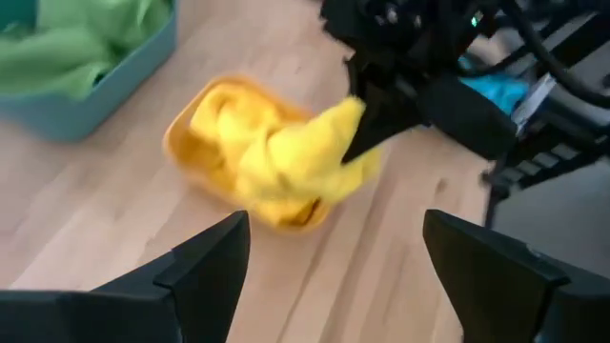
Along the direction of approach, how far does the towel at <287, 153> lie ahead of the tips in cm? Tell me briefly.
Looking down the gripper's axis, the fingertips are behind the towel at <287, 153> by 13.3 centimeters.
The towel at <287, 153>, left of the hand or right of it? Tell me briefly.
The towel at <287, 153> is positioned to the gripper's left.
